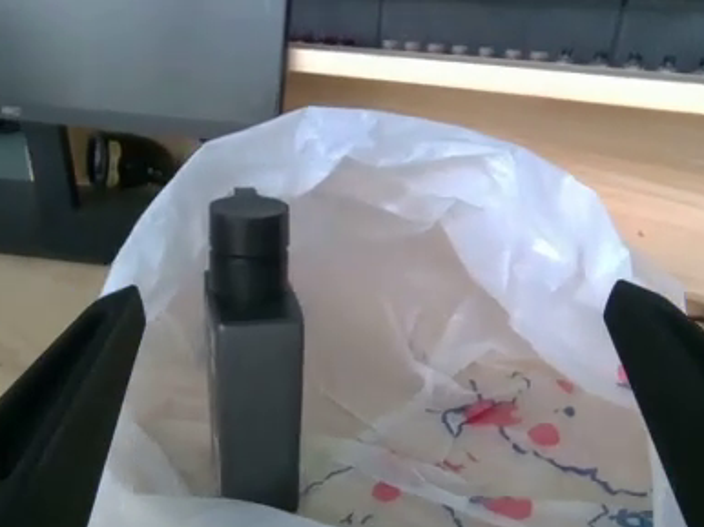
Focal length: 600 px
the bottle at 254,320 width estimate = 3.5 cm
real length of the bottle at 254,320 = 13.2 cm
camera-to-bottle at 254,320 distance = 22.3 cm
